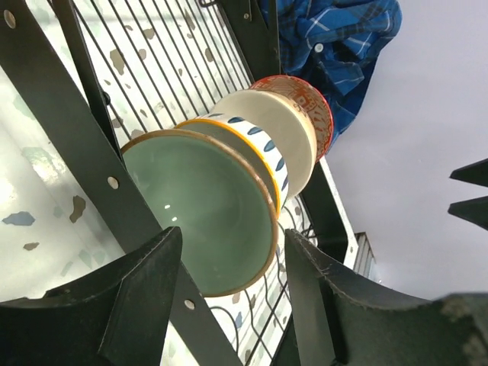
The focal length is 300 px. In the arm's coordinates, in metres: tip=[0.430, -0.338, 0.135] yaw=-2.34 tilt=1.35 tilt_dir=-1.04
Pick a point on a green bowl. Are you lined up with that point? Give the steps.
Green bowl: at (199, 187)
Where the gripper would land, going straight down: (105, 256)
Offset right in the image ≈ 0.009 m
Offset up in the image ≈ 0.037 m
Image right, in the arm's axes = (cos(yaw), sin(yaw)) = (cos(-2.34), sin(-2.34)) = (-0.696, -0.718)
Image up, in the arm's axes = (-sin(yaw), cos(yaw)) = (0.718, -0.696)
Move = offset right * image right + offset up * image up = 0.009 * (-0.696, -0.718) + 0.037 * (0.718, -0.696) = (0.020, -0.032) m
Target = tip + move = (0.430, -0.338) + (0.020, -0.032) = (0.450, -0.370) m
Distance to move = sqrt(0.020^2 + (-0.032)^2) = 0.038 m
Lined up (within 0.02 m)? 0.038 >= 0.02, so no
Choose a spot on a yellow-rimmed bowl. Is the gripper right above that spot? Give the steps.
Yellow-rimmed bowl: at (245, 137)
Where the gripper would land, going straight down: (105, 256)
Offset right in the image ≈ 0.027 m
Offset up in the image ≈ 0.073 m
Image right, in the arm's axes = (cos(yaw), sin(yaw)) = (cos(-2.34), sin(-2.34)) = (-0.696, -0.718)
Image up, in the arm's axes = (-sin(yaw), cos(yaw)) = (0.718, -0.696)
Move = offset right * image right + offset up * image up = 0.027 * (-0.696, -0.718) + 0.073 * (0.718, -0.696) = (0.034, -0.070) m
Target = tip + move = (0.430, -0.338) + (0.034, -0.070) = (0.464, -0.408) m
Distance to move = sqrt(0.034^2 + (-0.070)^2) = 0.078 m
Lined up (within 0.02 m)? 0.078 >= 0.02, so no
